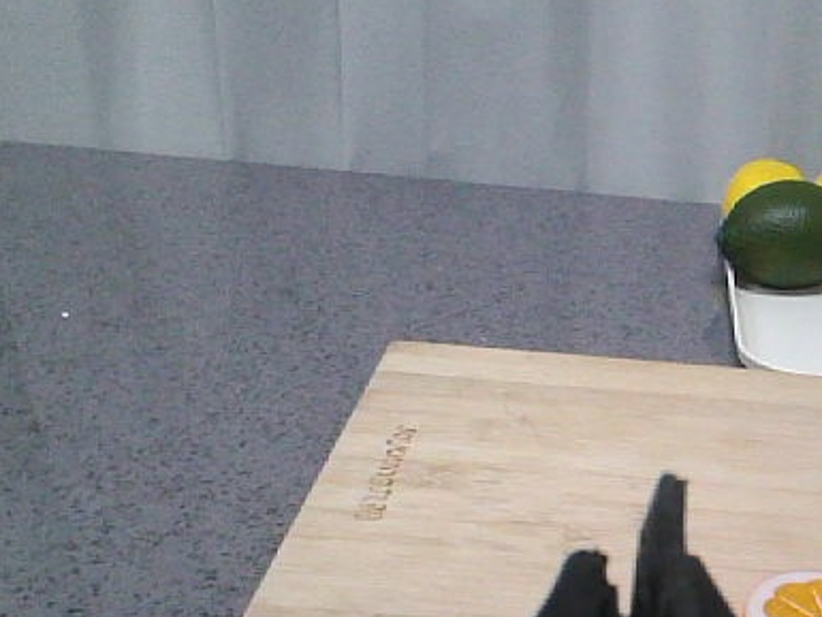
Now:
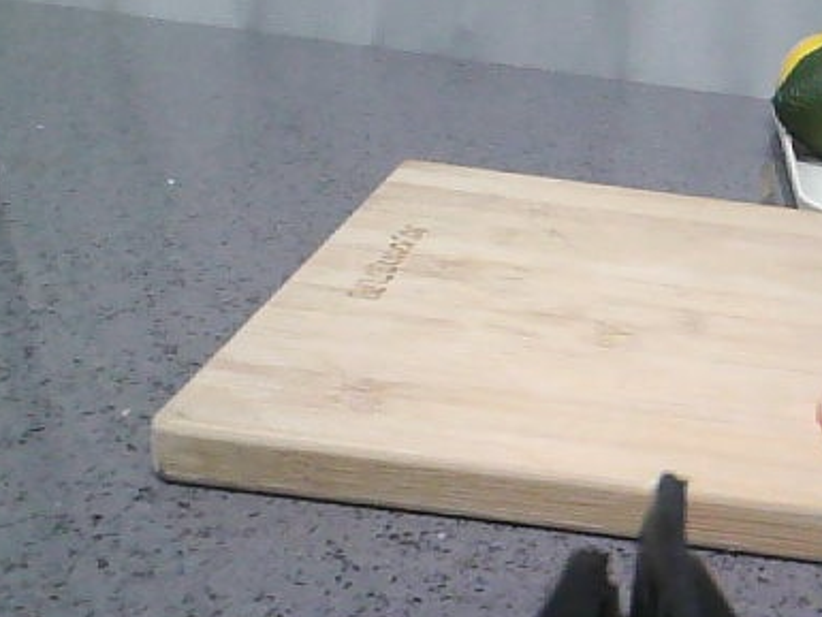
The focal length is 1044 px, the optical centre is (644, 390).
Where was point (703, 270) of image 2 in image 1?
[652, 454]
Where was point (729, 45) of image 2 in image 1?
[679, 159]
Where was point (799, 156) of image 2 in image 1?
[742, 288]
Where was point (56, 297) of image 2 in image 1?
[109, 524]
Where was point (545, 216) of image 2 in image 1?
[516, 401]
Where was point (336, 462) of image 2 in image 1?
out of view
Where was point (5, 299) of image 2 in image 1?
[67, 531]
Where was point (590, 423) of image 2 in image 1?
out of view
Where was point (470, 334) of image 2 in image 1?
[458, 551]
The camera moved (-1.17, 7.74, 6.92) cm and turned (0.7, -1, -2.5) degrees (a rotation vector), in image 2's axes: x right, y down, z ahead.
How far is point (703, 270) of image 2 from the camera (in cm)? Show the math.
Match in image 1: (652, 454)
Lens distortion: small
With the camera's turn undone = (652, 454) rotated by (-0.7, 1, 2.5) degrees = (667, 468)
Parallax in y = 468 - 270 = 198 px
Pixels from centre = 468 - 390 = 78 px
Depth = (focal length × move down - pixels from centre × move ahead) / parallax = (1044 × 7.74 - 78 × 6.92) / 198 = (8080.56 - 539.76) / 198 = 7540.8 / 198 = 38.1 cm
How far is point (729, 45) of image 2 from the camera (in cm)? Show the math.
Match in image 1: (679, 159)
Lens distortion: small
With the camera's turn undone = (679, 159) rotated by (-0.7, 1, 2.5) degrees = (707, 174)
Parallax in y = 174 - 45 = 129 px
Pixels from centre = 174 - 390 = -216 px
Depth = (focal length × move down - pixels from centre × move ahead) / parallax = (1044 × 7.74 - (-216) × 6.92) / 129 = (8080.56 - (-1494.72)) / 129 = 9575.28 / 129 = 74.2 cm
